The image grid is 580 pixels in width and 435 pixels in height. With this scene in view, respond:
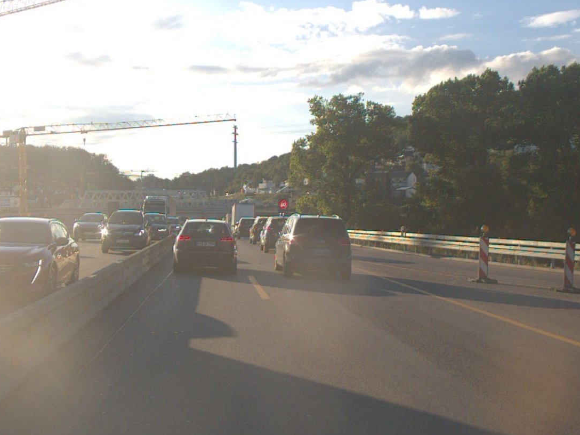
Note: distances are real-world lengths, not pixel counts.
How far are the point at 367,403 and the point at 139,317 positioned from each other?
6.43 metres

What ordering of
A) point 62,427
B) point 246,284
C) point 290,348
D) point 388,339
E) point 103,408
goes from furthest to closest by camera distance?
1. point 246,284
2. point 388,339
3. point 290,348
4. point 103,408
5. point 62,427

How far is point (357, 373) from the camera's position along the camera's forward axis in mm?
8547

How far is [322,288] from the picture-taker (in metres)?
18.8

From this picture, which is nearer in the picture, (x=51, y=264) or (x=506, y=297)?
(x=51, y=264)

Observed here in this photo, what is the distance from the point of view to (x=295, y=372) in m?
8.50

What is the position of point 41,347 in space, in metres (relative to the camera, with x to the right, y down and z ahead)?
(-2.51, 1.25, 8.53)

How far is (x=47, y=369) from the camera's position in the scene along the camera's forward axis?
8.27m

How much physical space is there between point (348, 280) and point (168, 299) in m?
6.69

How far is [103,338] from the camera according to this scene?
1065cm

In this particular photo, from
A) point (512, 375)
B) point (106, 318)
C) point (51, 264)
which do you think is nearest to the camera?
point (512, 375)

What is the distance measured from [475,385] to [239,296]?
347 inches

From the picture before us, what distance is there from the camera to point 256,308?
14.5m

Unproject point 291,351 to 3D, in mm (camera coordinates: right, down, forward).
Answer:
(22, 1478, 9962)

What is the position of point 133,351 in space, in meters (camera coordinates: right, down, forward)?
(-1.78, 1.45, 9.72)

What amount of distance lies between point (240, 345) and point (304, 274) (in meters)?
13.3

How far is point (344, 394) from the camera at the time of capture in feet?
24.8

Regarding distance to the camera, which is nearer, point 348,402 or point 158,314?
point 348,402

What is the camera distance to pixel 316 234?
2198 centimetres

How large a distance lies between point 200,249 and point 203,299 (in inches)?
244

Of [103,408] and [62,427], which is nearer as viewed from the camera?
[62,427]

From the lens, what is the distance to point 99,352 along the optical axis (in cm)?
960

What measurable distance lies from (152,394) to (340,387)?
1715 millimetres
